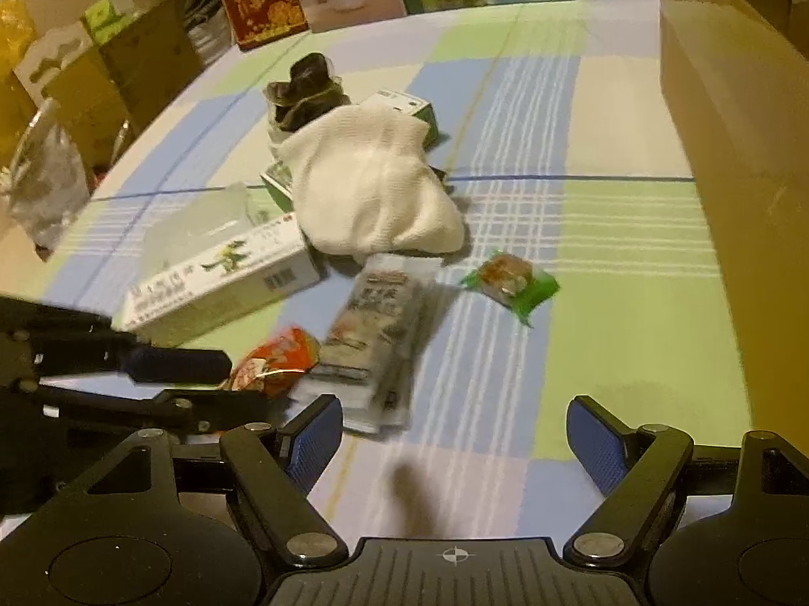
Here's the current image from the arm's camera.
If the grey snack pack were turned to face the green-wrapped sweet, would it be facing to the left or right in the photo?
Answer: right
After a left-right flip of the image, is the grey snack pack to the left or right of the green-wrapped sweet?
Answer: right
